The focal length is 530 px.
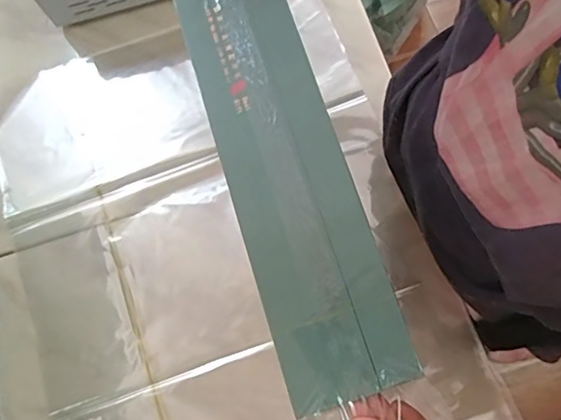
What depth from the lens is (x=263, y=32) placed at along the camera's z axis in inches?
16.99

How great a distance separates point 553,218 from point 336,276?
0.490ft

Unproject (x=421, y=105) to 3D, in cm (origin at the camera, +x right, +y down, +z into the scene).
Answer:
(12.1, -9.0, 44.9)

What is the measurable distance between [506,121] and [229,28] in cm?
24.2

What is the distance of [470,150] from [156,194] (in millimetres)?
430

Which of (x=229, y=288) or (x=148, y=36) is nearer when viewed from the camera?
(x=229, y=288)

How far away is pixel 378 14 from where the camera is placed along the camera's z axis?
122.0 centimetres

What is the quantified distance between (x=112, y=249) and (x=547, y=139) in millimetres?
514

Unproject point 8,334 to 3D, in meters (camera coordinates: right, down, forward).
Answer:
(-0.317, 0.146, 0.623)

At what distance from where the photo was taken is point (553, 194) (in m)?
0.277

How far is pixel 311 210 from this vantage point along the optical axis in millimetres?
390

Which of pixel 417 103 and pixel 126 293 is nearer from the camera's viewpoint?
pixel 417 103

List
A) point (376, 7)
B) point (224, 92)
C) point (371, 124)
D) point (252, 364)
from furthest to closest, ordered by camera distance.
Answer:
point (376, 7) → point (371, 124) → point (252, 364) → point (224, 92)

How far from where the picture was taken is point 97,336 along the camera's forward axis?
621mm

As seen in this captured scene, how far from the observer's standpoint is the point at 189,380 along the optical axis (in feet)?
1.931

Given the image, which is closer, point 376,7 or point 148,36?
point 148,36

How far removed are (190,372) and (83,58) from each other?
17.32 inches

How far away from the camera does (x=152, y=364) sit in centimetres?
59.4

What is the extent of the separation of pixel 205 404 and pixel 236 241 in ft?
0.611

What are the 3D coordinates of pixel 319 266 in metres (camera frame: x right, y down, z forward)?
(0.029, 0.041, 0.377)

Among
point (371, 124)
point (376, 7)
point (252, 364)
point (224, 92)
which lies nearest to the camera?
point (224, 92)

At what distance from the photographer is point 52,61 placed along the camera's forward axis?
2.372 feet

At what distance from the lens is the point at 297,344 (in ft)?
1.190
